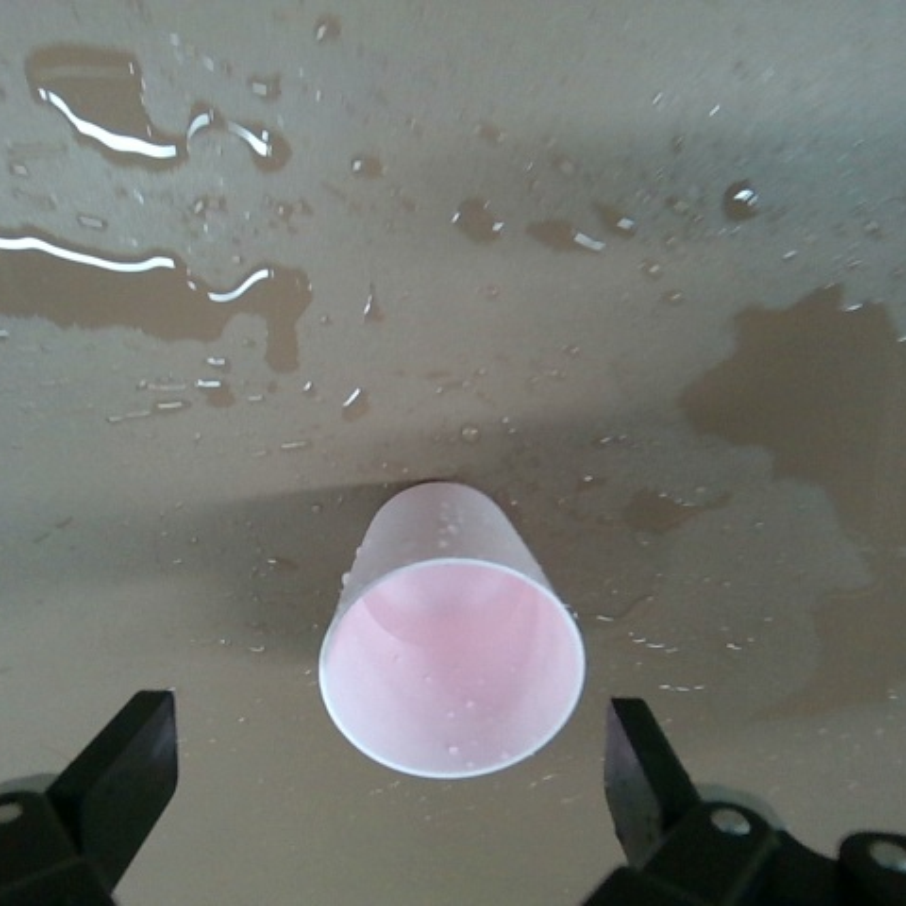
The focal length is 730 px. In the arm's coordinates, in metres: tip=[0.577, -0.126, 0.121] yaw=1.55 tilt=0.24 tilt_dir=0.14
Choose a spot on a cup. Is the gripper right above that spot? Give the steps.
Cup: at (452, 586)
Where the gripper would land: (398, 516)
Offset right in the image ~ 0.021 m
Offset up in the image ~ -0.032 m
Image right, in the arm's axes = (cos(yaw), sin(yaw)) = (cos(1.55), sin(1.55)) = (0.021, 1.000)
Image up, in the arm's axes = (-sin(yaw), cos(yaw)) = (-1.000, 0.021)
Move = offset right * image right + offset up * image up = 0.021 * (0.021, 1.000) + (-0.032) * (-1.000, 0.021) = (0.032, 0.020) m
Goal = tip + move = (0.577, -0.126) + (0.032, 0.020) = (0.609, -0.106) m
Distance to move = sqrt(0.032**2 + 0.020**2) = 0.038 m
Lined up (within 0.02 m)? 0.038 >= 0.02, so no
